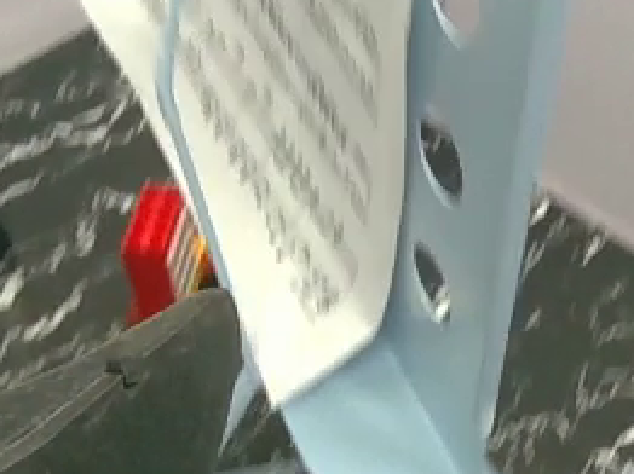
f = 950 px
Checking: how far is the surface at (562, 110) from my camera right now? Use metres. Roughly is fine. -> About 0.86 m
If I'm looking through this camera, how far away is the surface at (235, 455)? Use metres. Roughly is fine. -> About 0.76 m
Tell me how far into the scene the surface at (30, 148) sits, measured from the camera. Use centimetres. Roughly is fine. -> About 98 cm
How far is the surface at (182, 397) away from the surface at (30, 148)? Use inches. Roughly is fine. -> About 35 in
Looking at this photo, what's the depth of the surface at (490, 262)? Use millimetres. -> About 199 mm
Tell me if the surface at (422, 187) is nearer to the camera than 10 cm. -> No
